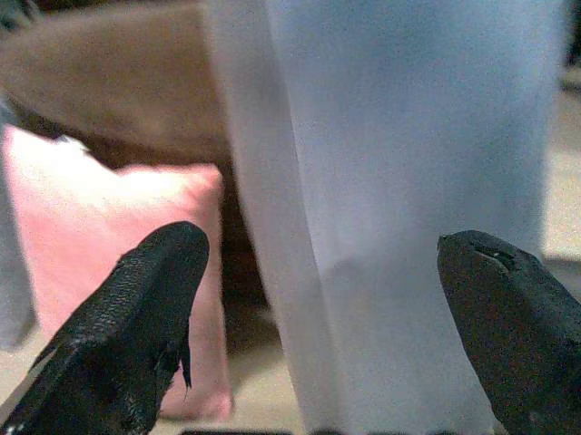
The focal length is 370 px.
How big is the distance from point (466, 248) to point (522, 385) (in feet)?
0.103

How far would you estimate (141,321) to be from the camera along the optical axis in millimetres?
64

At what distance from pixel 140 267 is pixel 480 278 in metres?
0.071

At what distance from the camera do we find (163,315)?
7.2 cm

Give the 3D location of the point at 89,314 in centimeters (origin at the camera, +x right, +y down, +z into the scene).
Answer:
(-3.4, 1.6, 6.1)

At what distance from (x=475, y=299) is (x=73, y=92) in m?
0.471

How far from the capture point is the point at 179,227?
0.088m

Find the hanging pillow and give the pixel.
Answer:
(408,182)

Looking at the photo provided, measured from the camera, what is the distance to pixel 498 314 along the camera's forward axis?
2.88 inches

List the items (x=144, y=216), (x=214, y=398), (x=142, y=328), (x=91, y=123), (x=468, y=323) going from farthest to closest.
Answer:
(x=214, y=398)
(x=91, y=123)
(x=144, y=216)
(x=468, y=323)
(x=142, y=328)

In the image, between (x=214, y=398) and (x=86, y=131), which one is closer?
(x=86, y=131)

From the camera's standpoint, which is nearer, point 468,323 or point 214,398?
point 468,323

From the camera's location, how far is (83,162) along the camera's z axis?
37.5 cm

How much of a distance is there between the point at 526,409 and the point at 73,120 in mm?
480

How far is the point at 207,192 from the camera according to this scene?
34.3 centimetres

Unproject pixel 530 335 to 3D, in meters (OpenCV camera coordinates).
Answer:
(0.042, 0.021, 0.064)

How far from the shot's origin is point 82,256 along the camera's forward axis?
372 millimetres

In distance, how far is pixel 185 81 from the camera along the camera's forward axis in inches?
15.56
